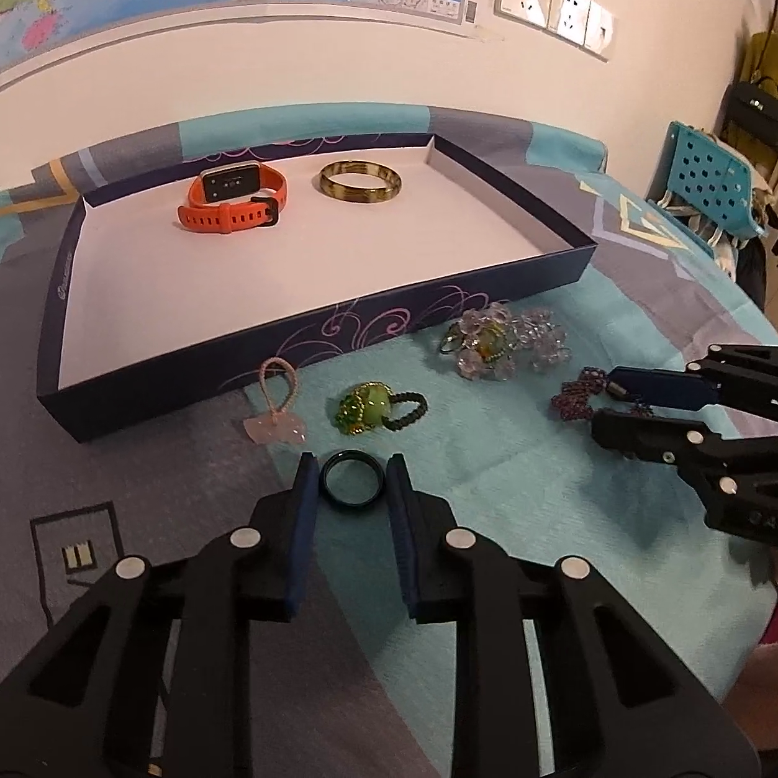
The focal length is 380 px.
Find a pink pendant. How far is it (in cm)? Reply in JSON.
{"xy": [269, 429], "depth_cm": 13.8}
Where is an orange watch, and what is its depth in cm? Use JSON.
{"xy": [217, 185], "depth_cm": 22.7}
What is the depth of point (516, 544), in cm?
11.5
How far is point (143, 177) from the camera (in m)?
0.214
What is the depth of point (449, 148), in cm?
28.1
